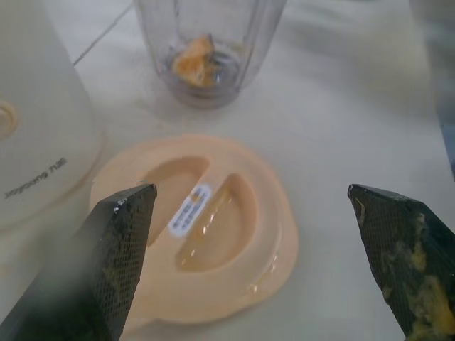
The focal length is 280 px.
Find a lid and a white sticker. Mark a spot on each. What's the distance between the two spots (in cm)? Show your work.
Lid: pixel (222, 252), depth ≈ 16.5 cm
White sticker: pixel (180, 225), depth ≈ 15.8 cm
Difference in the image plane ≈ 2.9 cm
Depth difference = 16.5 - 15.8 = 0.7 cm
Distance = sqrt(difference in the image plane^2 + depth difference^2) = sqrt(2.9^2 + 0.7^2) = 3.0 cm
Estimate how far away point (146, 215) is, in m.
0.088
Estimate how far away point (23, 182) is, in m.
0.157
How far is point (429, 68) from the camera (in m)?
0.358
